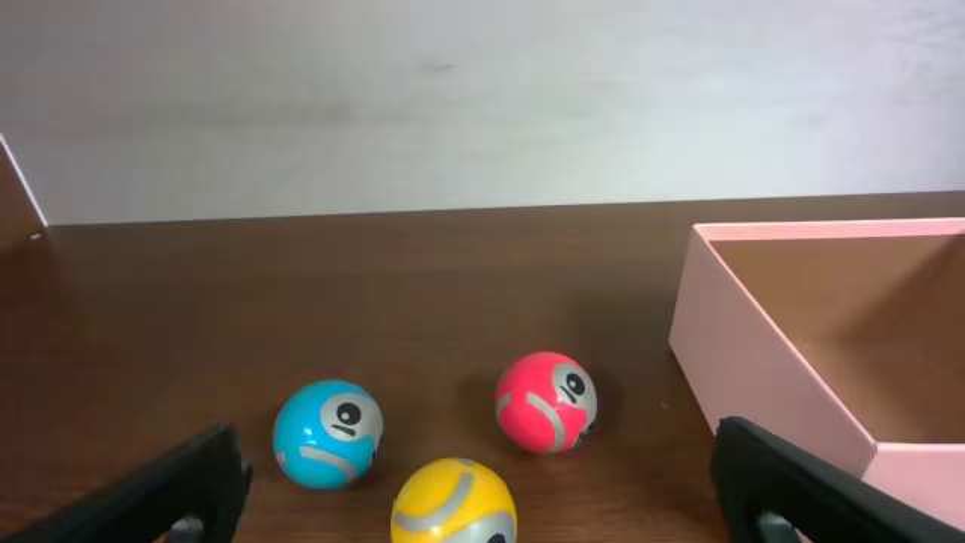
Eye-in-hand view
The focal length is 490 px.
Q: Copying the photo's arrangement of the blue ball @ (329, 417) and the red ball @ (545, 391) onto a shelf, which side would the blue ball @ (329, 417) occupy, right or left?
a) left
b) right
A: a
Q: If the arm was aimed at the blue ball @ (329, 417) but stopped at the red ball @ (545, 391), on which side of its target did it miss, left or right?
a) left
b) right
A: b
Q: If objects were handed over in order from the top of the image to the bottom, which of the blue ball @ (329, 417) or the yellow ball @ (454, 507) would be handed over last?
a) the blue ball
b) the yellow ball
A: b
